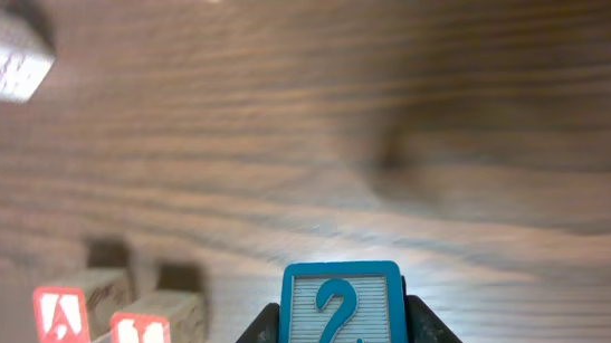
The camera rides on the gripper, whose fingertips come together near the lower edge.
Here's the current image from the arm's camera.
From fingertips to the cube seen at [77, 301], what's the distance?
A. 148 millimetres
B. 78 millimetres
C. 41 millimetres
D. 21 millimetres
A
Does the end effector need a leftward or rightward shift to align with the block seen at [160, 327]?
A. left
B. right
A
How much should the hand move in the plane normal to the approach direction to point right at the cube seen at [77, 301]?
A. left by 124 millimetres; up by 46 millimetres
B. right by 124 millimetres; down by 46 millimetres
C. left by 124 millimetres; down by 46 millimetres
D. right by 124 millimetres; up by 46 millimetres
C
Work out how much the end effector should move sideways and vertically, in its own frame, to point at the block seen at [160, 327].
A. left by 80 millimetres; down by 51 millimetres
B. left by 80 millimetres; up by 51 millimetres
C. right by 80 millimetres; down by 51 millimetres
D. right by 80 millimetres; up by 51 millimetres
A
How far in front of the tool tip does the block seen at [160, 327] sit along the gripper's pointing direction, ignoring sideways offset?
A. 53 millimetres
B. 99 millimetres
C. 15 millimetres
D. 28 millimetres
A
